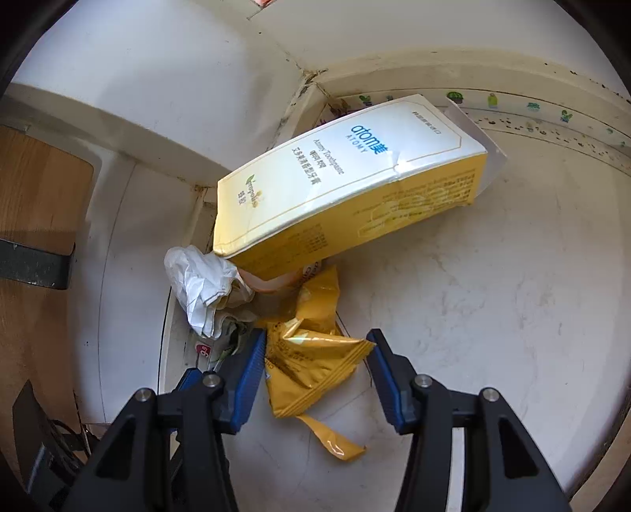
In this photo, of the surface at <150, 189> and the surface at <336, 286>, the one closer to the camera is the surface at <336, 286>.
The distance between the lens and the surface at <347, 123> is 9.3 cm.
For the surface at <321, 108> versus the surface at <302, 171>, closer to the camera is the surface at <302, 171>.
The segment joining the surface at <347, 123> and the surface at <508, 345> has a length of 12.9 cm.
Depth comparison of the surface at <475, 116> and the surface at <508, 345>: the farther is the surface at <475, 116>.
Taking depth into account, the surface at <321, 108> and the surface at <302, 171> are 10.3 cm apart.
